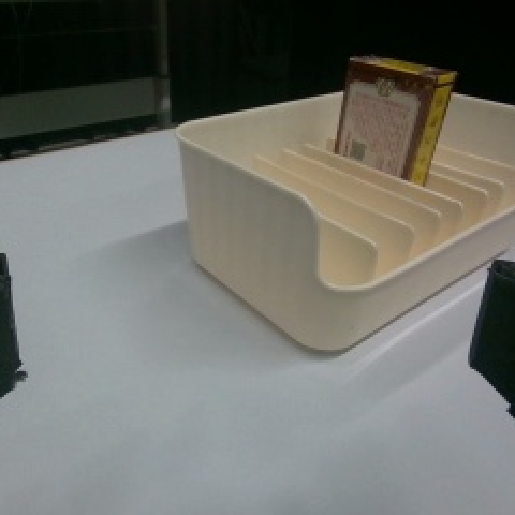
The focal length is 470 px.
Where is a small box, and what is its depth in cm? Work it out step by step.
Location: (398, 91)
Opposite edges: (343, 104), (439, 128)
Size in the image = √((439 − 343)² + (128 − 104)²) = 99 px
Real size ≈ 6.3 cm
Distance from the camera = focal length × real size / size in the image = 470 × 6.3 / 99 = 29.9 cm
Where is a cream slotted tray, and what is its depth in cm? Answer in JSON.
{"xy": [333, 241], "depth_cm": 24.1}
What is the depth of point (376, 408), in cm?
22.1
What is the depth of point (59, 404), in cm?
22.4
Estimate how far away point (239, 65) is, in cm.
197.0
